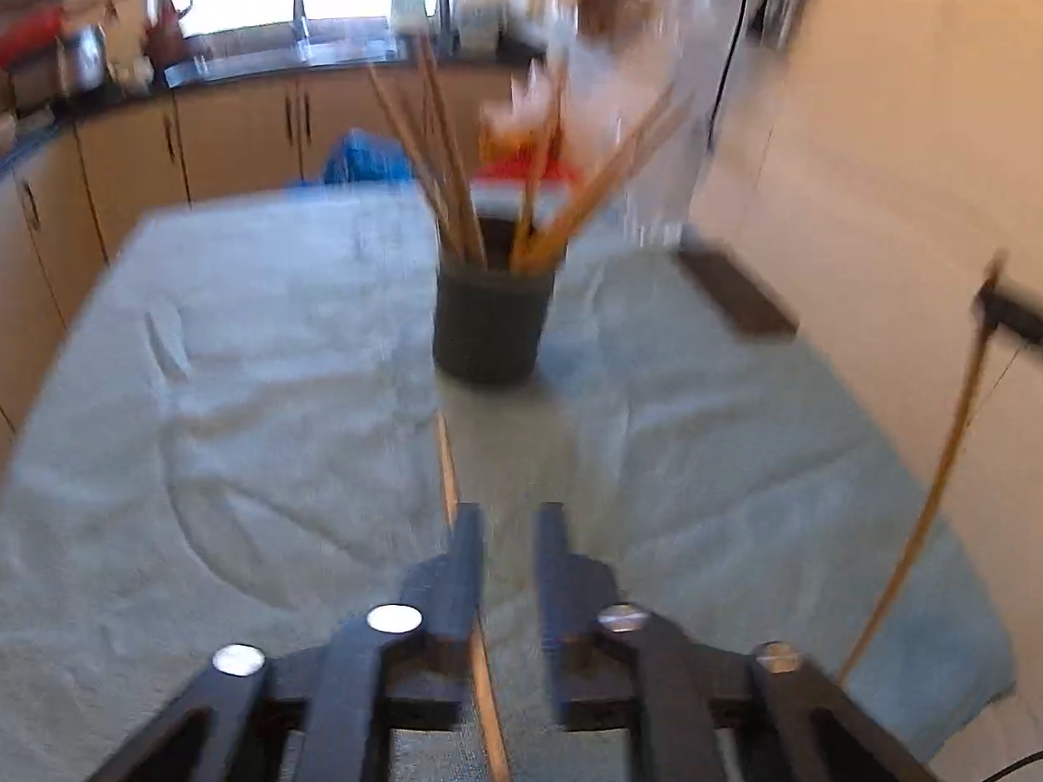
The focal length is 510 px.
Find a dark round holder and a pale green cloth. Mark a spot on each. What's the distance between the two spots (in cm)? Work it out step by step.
Dark round holder: at (488, 324), depth ≈ 31.1 cm
Pale green cloth: at (266, 415), depth ≈ 30.4 cm
Gap in the image plane ≈ 15.5 cm
Depth gap = 31.1 − 30.4 = 0.7 cm
Distance = √(gap in the image plane² + depth gap²) = √(15.5² + 0.7²) = 15.5 cm
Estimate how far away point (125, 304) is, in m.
0.370
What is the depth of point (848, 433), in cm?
36.2
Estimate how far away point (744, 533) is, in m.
0.282
